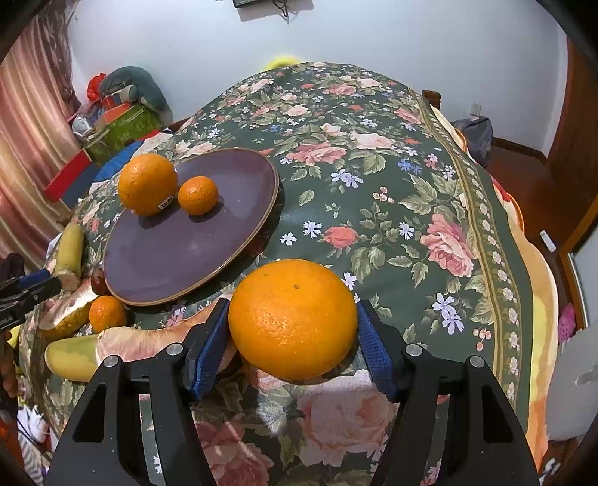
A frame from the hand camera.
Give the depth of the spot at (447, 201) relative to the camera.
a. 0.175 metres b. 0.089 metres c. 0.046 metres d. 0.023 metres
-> a.
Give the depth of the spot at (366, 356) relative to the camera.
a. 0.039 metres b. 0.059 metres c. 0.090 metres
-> c.
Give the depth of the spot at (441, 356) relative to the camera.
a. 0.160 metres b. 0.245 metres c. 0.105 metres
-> c.
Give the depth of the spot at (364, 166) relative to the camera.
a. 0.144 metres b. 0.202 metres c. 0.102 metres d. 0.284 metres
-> b.
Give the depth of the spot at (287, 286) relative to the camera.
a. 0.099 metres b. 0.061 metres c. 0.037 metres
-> a.
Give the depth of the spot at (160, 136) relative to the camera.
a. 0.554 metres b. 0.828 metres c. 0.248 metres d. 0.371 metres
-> b.
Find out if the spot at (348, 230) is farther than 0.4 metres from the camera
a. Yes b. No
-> b.
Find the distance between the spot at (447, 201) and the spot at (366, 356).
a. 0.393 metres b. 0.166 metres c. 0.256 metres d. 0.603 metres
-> b.
